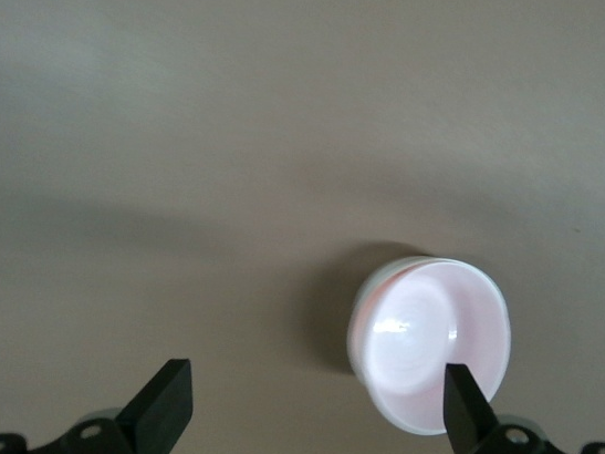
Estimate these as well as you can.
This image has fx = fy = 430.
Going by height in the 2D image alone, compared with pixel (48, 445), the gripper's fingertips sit higher.
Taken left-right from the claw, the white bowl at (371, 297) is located 2.9 cm right.
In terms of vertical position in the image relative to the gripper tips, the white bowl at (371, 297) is further up.
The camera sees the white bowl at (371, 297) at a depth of 31.9 cm.
